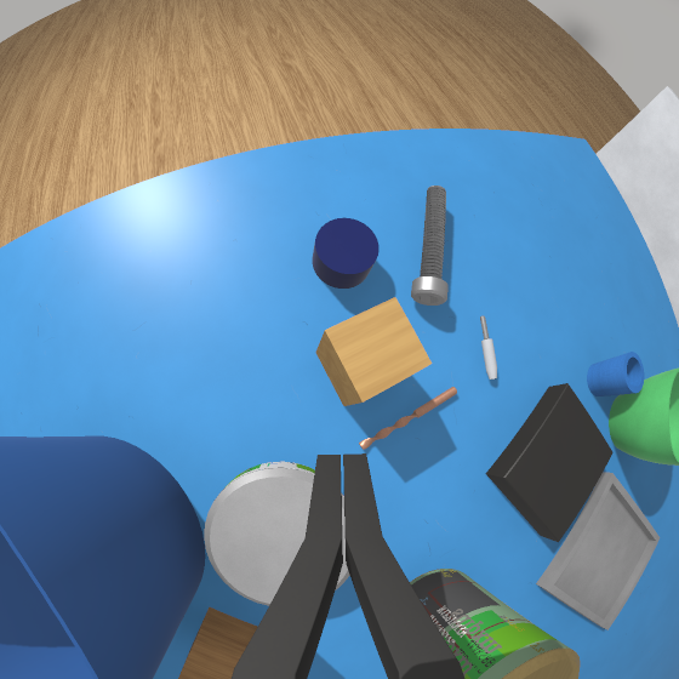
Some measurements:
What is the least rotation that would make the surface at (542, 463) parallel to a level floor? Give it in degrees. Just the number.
0
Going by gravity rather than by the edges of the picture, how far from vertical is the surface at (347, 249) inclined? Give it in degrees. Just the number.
90
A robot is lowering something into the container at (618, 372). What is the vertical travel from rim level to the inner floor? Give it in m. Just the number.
0.039
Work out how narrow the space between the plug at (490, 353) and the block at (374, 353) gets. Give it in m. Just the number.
0.066
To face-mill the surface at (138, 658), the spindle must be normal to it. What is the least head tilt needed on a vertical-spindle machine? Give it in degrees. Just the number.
90
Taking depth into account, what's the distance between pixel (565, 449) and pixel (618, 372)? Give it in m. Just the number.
0.078
